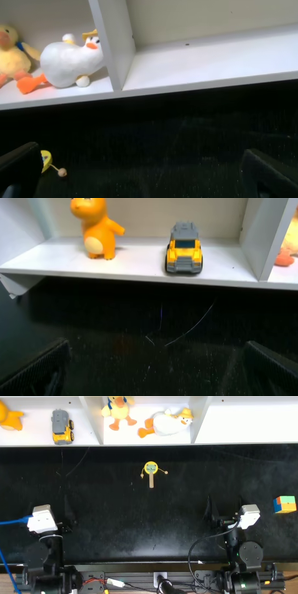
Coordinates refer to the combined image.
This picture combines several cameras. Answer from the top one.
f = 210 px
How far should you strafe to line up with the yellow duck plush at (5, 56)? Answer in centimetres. Best guess: 28.2 cm left.
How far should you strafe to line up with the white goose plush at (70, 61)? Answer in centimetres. Best guess: 12.1 cm left.
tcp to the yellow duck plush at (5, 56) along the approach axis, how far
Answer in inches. Close to 12.5 in.
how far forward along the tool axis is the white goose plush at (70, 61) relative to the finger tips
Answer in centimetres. 23.7 cm forward.
